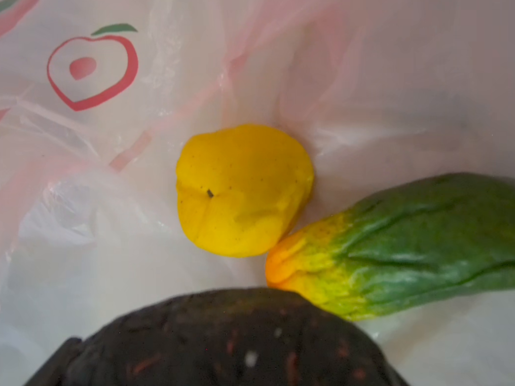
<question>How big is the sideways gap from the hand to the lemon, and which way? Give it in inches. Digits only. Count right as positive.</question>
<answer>0.5</answer>
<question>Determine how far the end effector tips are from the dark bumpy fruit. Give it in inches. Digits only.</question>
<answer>1.2</answer>
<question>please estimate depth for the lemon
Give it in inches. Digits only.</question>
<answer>6.9</answer>
